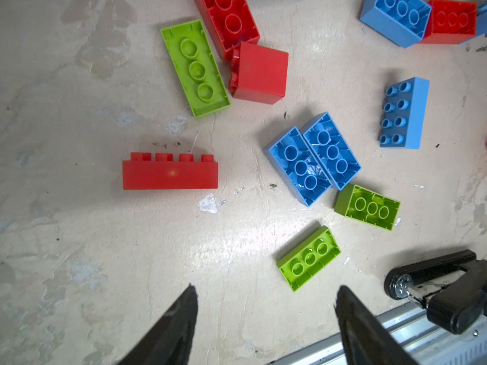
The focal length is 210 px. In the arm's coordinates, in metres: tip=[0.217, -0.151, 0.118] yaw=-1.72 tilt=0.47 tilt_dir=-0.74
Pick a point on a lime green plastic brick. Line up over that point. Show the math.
Lime green plastic brick: pixel (185, 39)
Where the gripper would land: (233, 225)
Offset right in the image ≈ -0.038 m
Offset up in the image ≈ 0.145 m
Image right, in the arm's axes = (cos(yaw), sin(yaw)) = (cos(-1.72), sin(-1.72)) = (-0.149, -0.989)
Image up, in the arm's axes = (-sin(yaw), cos(yaw)) = (0.989, -0.149)
Move = offset right × image right + offset up × image up = -0.038 × (-0.149, -0.989) + 0.145 × (0.989, -0.149) = (0.149, 0.016) m
Target = tip + move = (0.217, -0.151) + (0.149, 0.016) = (0.366, -0.135) m
Distance to move = √(0.149² + 0.016²) = 0.150 m
Lined up to begin with (within 0.02 m)? 0.150 ≥ 0.02, so no
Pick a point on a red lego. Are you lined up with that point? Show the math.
Red lego: pixel (164, 173)
Where the gripper would land: (233, 225)
Offset right in the image ≈ -0.053 m
Offset up in the image ≈ 0.048 m
Image right, in the arm's axes = (cos(yaw), sin(yaw)) = (cos(-1.72), sin(-1.72)) = (-0.149, -0.989)
Image up, in the arm's axes = (-sin(yaw), cos(yaw)) = (0.989, -0.149)
Move = offset right × image right + offset up × image up = -0.053 × (-0.149, -0.989) + 0.048 × (0.989, -0.149) = (0.055, 0.045) m
Target = tip + move = (0.217, -0.151) + (0.055, 0.045) = (0.272, -0.106) m
Distance to move = √(0.055² + 0.045²) = 0.071 m
Lined up (within 0.02 m)? 0.071 ≥ 0.02, so no
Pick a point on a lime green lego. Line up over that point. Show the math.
Lime green lego: pixel (360, 204)
Where the gripper would land: (233, 225)
Offset right in the image ≈ 0.129 m
Offset up in the image ≈ 0.014 m
Image right, in the arm's axes = (cos(yaw), sin(yaw)) = (cos(-1.72), sin(-1.72)) = (-0.149, -0.989)
Image up, in the arm's axes = (-sin(yaw), cos(yaw)) = (0.989, -0.149)
Move = offset right × image right + offset up × image up = 0.129 × (-0.149, -0.989) + 0.014 × (0.989, -0.149) = (-0.005, -0.130) m
Target = tip + move = (0.217, -0.151) + (-0.005, -0.130) = (0.212, -0.281) m
Distance to move = √((-0.005)² + (-0.130)²) = 0.130 m
Lined up to begin with (within 0.02 m)? 0.130 ≥ 0.02, so no
